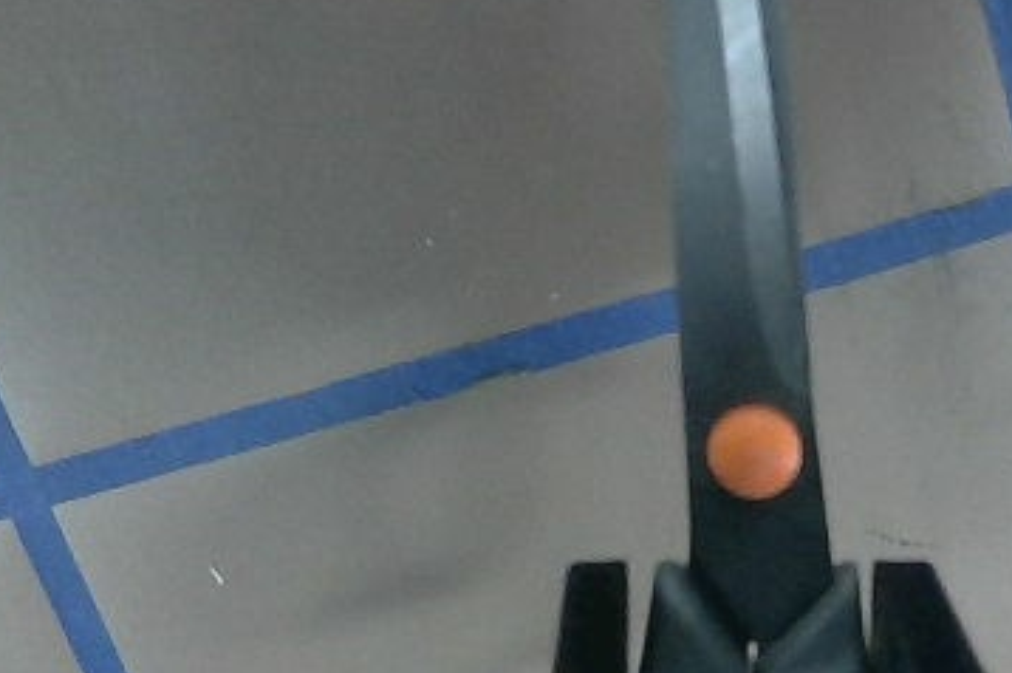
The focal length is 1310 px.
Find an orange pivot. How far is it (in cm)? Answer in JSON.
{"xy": [756, 445], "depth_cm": 14.2}
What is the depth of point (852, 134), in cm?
27.7
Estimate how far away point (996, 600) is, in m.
0.30
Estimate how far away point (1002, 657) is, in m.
0.30
